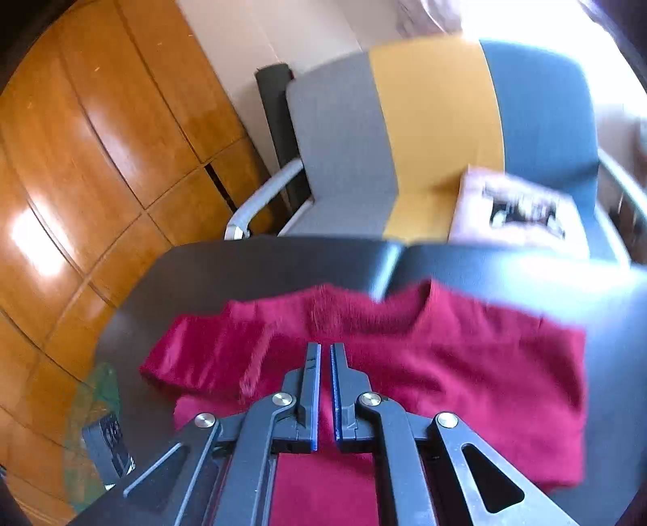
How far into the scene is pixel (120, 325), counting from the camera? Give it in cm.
56.6 centimeters
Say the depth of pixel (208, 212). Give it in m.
1.114 meters
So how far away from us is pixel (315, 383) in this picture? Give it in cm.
9.0 centimeters
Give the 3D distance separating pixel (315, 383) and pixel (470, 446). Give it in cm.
6.2 centimeters
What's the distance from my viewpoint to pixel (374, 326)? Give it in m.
0.254 meters
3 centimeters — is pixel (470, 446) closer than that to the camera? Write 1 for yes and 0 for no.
0
